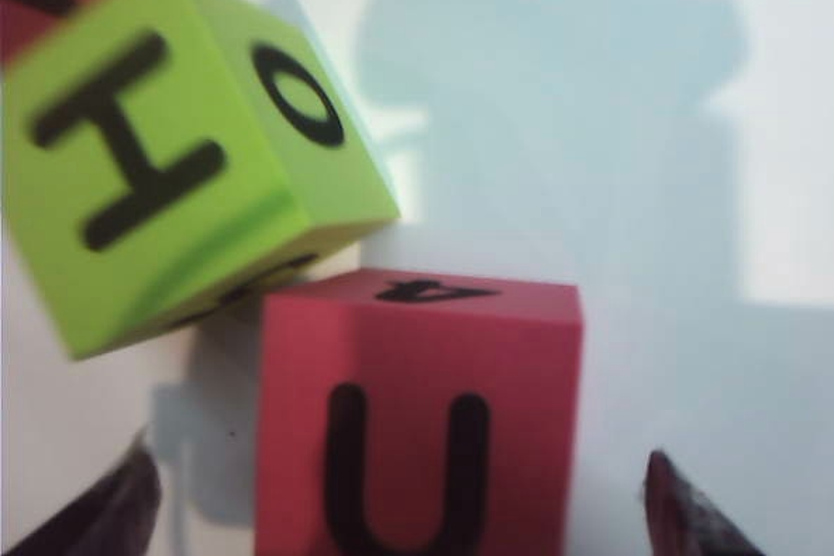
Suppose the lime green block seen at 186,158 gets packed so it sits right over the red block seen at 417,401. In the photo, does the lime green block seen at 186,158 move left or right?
right
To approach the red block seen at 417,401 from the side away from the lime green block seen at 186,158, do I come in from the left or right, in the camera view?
right
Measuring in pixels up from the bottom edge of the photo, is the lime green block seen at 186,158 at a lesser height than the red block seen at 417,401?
no
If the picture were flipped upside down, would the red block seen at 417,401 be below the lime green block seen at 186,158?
no
